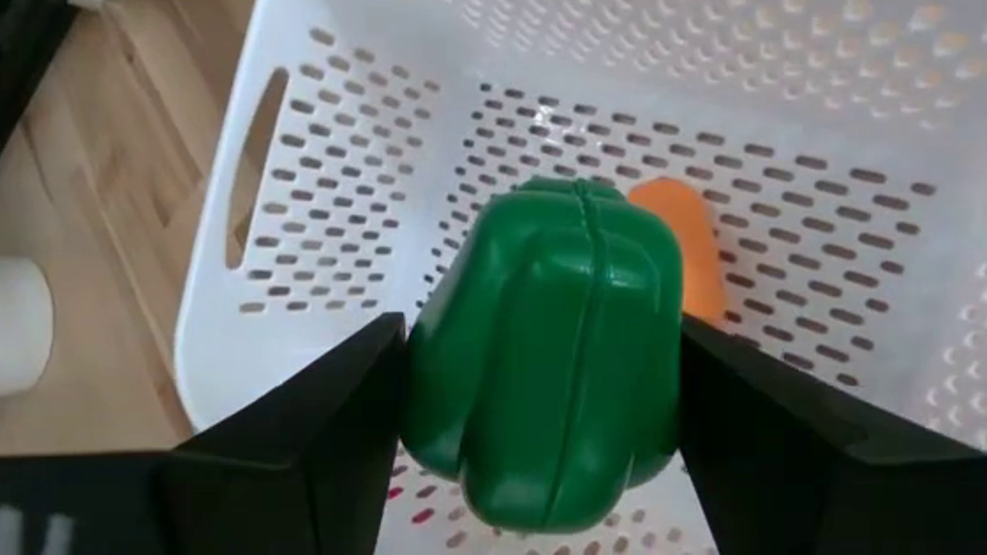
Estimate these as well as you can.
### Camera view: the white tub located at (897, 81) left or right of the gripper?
Right

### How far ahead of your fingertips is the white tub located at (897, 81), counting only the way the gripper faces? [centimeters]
3.6 centimeters

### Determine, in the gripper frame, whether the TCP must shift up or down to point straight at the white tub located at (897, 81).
Up

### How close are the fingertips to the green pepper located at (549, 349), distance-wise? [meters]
0.028 meters

